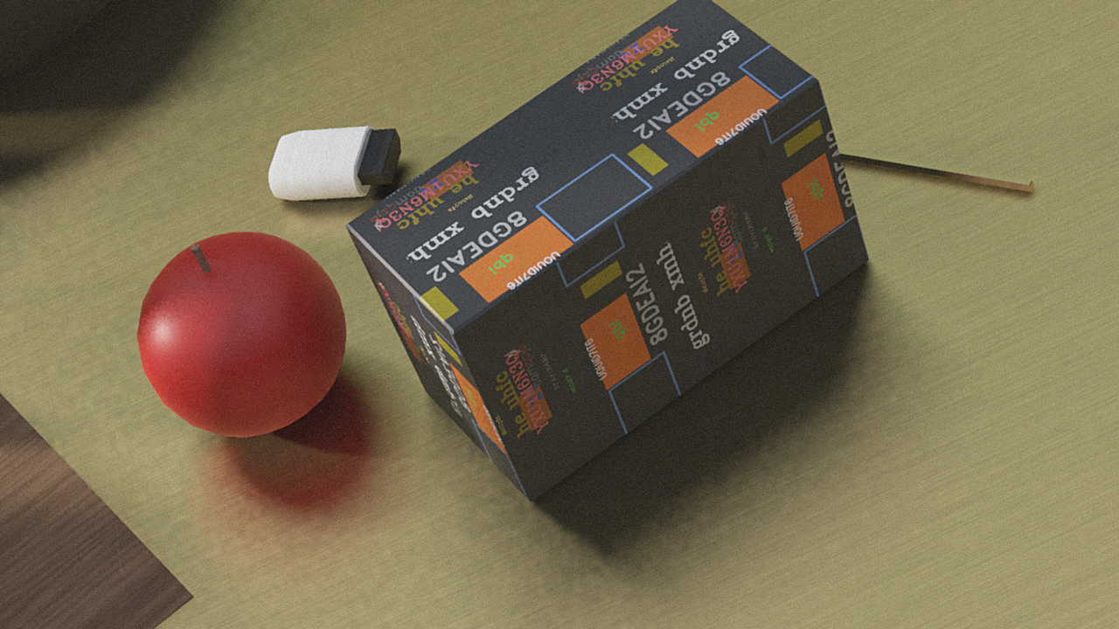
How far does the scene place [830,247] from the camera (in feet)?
2.56

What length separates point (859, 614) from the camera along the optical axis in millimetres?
711

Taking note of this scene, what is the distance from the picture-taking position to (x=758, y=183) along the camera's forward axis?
29.53 inches

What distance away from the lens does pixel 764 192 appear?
2.472 ft

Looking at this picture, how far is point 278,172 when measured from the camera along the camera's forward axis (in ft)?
2.88

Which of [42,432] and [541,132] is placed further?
[42,432]

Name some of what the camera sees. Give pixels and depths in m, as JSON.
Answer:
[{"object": "plug", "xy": [333, 162], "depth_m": 0.871}]

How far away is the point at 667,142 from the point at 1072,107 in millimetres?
148

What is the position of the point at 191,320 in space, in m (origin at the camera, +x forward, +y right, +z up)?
(0.778, -0.108, -0.002)

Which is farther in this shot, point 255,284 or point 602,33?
point 602,33

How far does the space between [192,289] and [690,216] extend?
0.15m

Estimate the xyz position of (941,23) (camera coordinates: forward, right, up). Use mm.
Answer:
(856, 123, 94)

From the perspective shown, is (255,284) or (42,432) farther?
(42,432)

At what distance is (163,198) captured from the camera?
2.966ft

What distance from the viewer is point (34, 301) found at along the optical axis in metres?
0.89

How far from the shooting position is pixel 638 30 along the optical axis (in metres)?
0.78

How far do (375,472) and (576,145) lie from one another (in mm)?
120

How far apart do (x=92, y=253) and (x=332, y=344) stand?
13.9 centimetres
